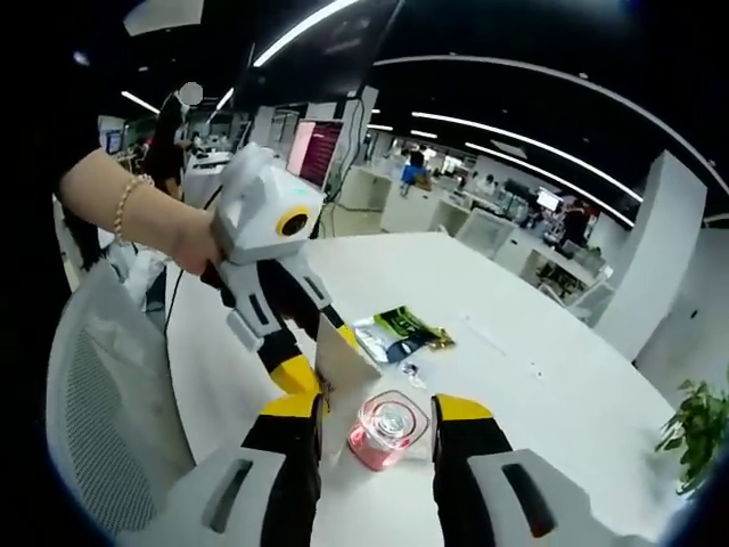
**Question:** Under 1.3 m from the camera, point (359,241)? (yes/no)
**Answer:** yes

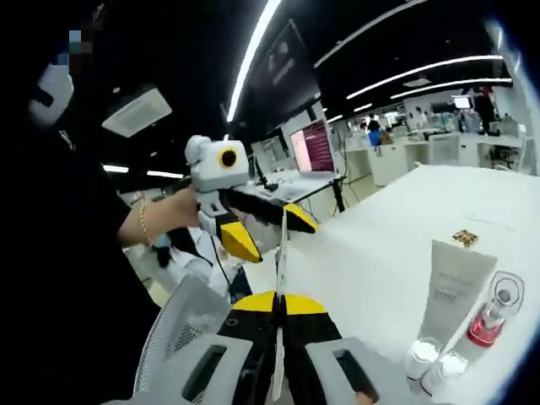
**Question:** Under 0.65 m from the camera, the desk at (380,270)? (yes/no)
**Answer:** yes

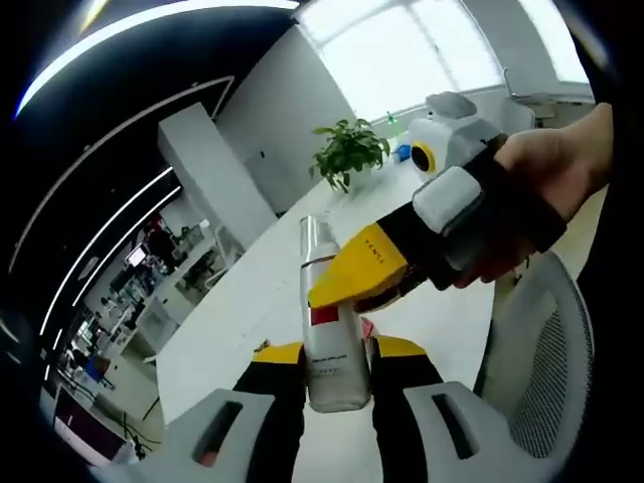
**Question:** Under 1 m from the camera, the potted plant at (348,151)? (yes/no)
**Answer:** yes

